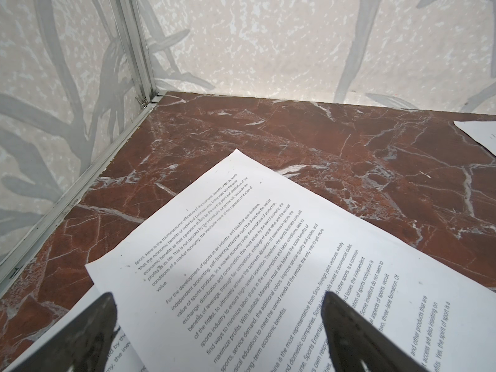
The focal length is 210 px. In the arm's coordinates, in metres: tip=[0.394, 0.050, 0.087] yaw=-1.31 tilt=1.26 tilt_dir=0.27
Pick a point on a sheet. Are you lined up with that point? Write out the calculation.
Sheet: pixel (222, 273)
Spot straight below the gripper: (221, 345)
Gap right in the image ≈ 0.002 m
Gap up in the image ≈ 0.047 m
Image right, in the arm's axes = (cos(yaw), sin(yaw)) = (cos(-1.31), sin(-1.31)) = (0.258, -0.966)
Image up, in the arm's axes = (-sin(yaw), cos(yaw)) = (0.966, 0.258)
Move = gap right × image right + gap up × image up = 0.002 × (0.258, -0.966) + 0.047 × (0.966, 0.258) = (0.046, 0.010) m
New position = tip + move = (0.394, 0.050) + (0.046, 0.010) = (0.440, 0.060) m
Length of the move = √(0.046² + 0.010²) = 0.047 m
Lined up (within 0.02 m)? 0.047 ≥ 0.02, so no
